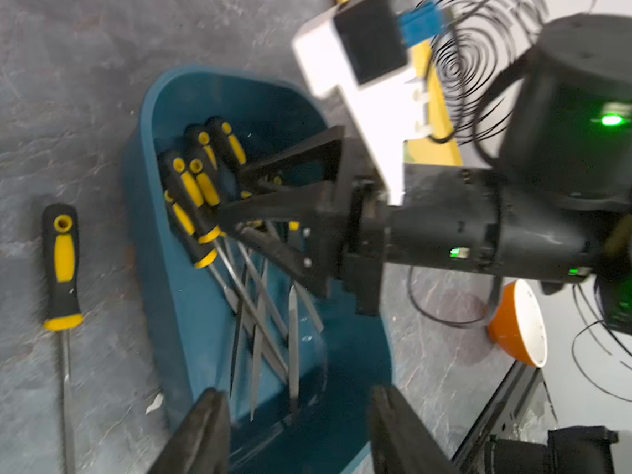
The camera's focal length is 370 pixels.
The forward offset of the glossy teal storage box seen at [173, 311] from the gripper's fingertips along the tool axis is 7.3 cm.
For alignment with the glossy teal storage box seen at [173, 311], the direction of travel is left.
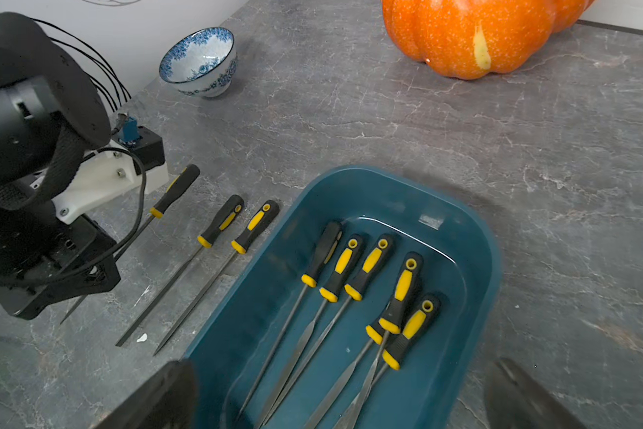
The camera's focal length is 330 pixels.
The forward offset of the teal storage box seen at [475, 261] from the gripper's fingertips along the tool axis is 14.4 cm.
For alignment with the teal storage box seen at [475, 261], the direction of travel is right.
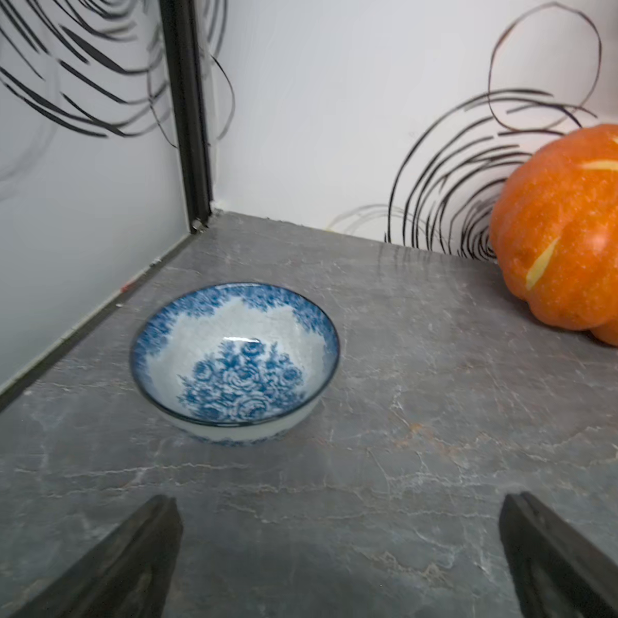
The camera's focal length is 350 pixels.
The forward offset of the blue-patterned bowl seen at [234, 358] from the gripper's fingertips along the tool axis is 14.8 cm.
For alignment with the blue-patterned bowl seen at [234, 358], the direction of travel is left.
